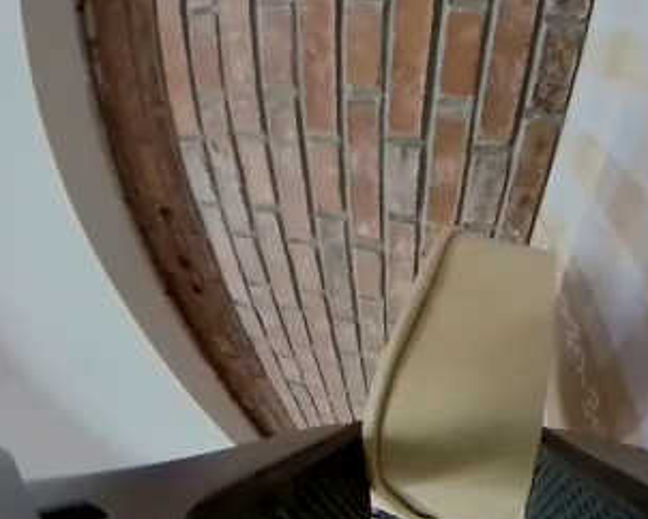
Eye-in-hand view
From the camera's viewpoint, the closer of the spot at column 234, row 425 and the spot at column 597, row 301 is the spot at column 597, row 301.
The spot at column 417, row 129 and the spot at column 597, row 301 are 336 millimeters apart.
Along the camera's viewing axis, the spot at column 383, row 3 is 335 millimeters out.
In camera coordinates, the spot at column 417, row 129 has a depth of 411 millimeters.
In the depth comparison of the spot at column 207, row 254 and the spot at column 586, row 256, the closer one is the spot at column 586, row 256.
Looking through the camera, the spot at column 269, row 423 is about 1220 millimeters away.
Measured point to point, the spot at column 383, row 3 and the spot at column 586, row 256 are 370 millimeters apart.
